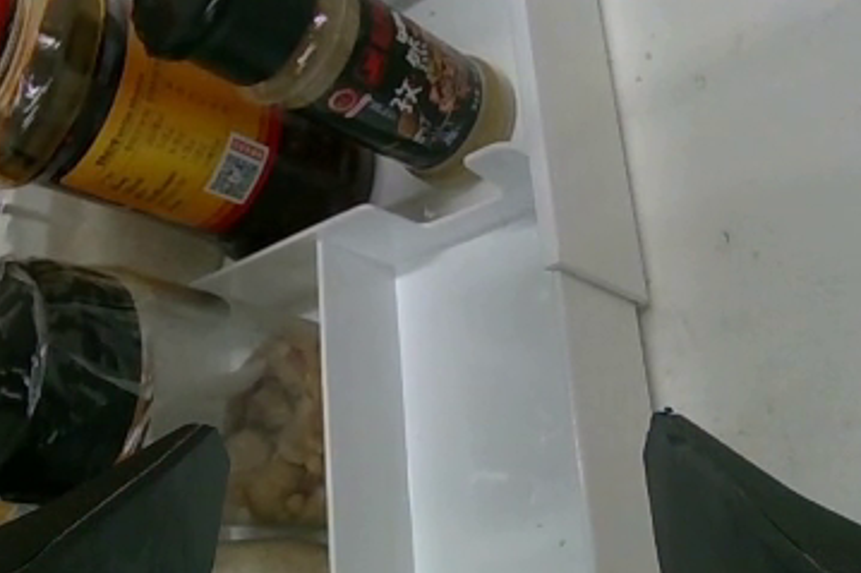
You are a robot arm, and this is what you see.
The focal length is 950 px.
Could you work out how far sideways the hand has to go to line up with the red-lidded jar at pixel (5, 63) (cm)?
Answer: left 10.2
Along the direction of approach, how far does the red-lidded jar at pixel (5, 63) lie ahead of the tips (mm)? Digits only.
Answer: 107
